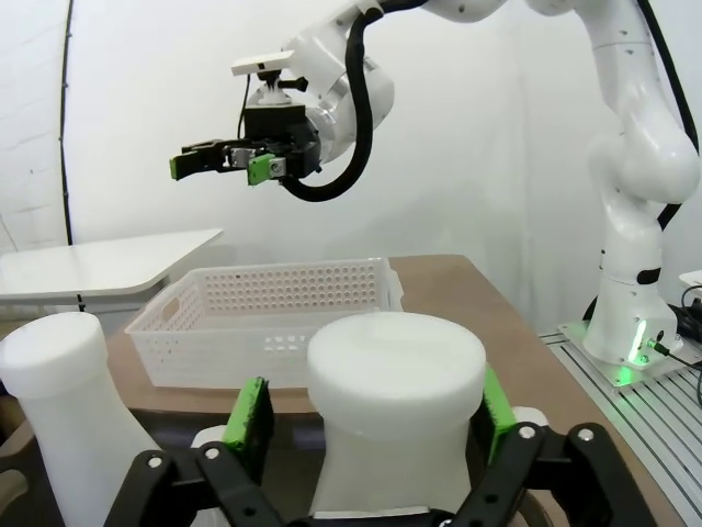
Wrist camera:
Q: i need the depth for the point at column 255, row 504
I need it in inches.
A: 3.2 inches from the camera.
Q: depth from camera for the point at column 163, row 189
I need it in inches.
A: Estimated at 52.9 inches.
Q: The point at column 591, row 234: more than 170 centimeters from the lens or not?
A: no
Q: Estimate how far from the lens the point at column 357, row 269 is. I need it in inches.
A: Somewhere near 21.5 inches.
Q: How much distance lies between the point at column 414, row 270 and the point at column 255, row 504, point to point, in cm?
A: Around 67.5 centimeters.
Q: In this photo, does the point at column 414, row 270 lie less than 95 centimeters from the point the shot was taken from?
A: yes
